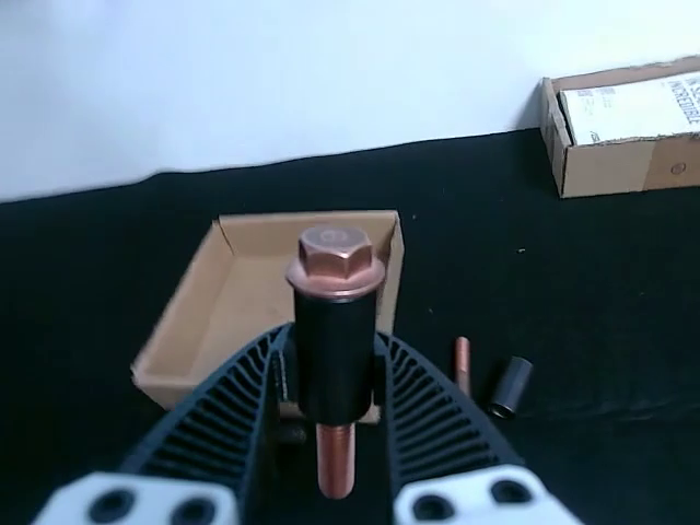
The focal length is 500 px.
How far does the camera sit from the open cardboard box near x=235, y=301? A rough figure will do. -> 41 cm
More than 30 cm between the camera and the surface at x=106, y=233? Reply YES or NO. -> YES
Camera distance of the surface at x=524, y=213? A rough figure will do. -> 41 cm
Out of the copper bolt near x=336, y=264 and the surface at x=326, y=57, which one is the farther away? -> The surface at x=326, y=57
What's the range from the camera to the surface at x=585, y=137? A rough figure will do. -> 38 cm
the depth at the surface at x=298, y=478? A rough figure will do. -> 30 cm
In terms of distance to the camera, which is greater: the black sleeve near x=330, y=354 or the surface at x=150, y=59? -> The surface at x=150, y=59
